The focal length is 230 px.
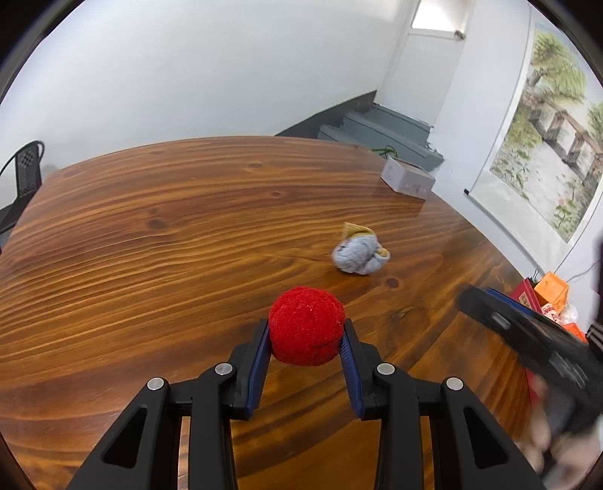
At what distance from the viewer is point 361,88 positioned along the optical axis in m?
1.55

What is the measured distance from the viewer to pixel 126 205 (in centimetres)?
23.7

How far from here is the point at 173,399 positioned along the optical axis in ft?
0.20

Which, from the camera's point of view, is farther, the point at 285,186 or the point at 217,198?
the point at 285,186

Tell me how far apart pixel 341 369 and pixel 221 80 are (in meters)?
1.72

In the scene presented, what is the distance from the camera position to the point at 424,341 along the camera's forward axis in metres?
0.20

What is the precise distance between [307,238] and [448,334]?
195 millimetres

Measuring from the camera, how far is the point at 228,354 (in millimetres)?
153

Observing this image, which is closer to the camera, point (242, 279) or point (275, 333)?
point (275, 333)

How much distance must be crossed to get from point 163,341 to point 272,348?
9.9 cm

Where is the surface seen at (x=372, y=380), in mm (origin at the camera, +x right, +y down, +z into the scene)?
(24, 41, 73)

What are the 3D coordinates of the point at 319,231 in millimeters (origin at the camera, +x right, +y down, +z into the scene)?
(18, -41, 285)

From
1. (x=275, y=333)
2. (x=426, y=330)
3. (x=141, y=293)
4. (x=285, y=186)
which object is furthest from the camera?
(x=285, y=186)

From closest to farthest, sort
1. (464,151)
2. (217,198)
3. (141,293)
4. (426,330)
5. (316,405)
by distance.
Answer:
(316,405) < (141,293) < (426,330) < (217,198) < (464,151)

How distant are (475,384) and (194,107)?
1.81m

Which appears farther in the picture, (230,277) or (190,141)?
(190,141)

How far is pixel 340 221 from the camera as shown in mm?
315

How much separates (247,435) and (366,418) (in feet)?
0.31

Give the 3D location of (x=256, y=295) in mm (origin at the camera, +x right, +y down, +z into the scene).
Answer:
(-41, 26, 196)

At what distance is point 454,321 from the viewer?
0.744ft

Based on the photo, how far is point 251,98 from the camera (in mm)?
1308

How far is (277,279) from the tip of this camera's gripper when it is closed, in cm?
9.0

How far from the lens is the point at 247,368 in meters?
0.08

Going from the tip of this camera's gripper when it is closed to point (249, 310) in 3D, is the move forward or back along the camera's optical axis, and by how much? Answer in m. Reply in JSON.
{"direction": "forward", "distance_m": 0.053}

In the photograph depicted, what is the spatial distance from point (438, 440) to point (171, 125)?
1792 millimetres

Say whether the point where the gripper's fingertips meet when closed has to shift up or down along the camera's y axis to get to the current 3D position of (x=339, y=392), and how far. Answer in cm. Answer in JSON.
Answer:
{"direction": "down", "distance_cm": 5.8}

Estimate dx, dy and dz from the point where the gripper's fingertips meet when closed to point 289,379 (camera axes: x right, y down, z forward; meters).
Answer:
(-0.011, 0.046, 0.020)
